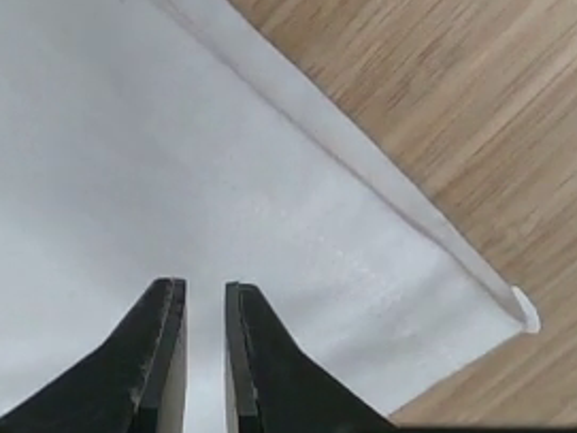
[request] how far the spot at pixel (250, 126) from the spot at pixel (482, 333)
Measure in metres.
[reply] About 0.071 metres
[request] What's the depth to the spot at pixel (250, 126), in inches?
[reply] About 6.6 inches
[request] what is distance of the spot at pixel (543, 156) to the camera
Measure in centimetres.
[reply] About 17.1 centimetres
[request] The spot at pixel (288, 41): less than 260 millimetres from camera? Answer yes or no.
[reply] Yes
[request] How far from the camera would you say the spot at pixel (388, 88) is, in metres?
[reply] About 0.164 metres
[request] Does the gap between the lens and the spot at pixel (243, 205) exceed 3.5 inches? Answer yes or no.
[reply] Yes
